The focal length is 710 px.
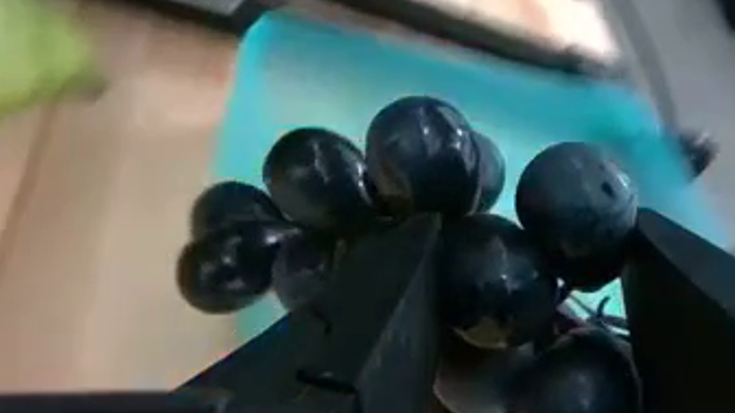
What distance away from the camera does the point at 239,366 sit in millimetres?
67

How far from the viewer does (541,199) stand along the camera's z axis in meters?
0.10

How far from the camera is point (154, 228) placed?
31.1 cm

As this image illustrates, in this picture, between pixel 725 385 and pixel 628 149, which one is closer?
pixel 725 385

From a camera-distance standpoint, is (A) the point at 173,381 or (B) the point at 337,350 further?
(A) the point at 173,381

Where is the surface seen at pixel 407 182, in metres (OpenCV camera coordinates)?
(0.006, -0.004, 0.107)

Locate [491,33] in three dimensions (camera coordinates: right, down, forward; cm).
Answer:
(8.5, -11.8, 47.5)

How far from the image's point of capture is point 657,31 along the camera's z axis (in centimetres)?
262.4

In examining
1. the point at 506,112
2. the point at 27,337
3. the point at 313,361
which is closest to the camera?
the point at 313,361

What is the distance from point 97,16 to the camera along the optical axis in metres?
0.36

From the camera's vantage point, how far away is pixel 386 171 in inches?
4.28

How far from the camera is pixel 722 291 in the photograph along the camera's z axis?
7.3 centimetres

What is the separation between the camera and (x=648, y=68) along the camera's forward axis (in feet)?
7.94

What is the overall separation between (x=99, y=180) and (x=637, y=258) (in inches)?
10.35

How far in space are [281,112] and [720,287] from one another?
0.30 metres

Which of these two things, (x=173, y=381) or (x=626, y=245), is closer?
(x=626, y=245)

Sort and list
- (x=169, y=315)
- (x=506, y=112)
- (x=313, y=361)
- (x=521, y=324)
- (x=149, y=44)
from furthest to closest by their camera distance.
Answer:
(x=506, y=112) → (x=149, y=44) → (x=169, y=315) → (x=521, y=324) → (x=313, y=361)

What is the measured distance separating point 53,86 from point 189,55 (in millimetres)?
76

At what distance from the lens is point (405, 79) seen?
0.37 meters

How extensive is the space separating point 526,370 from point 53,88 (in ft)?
0.89

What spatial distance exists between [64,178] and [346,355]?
26.8 cm

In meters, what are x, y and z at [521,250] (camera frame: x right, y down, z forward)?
(0.021, 0.006, 0.097)

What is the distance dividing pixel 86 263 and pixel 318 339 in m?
0.24
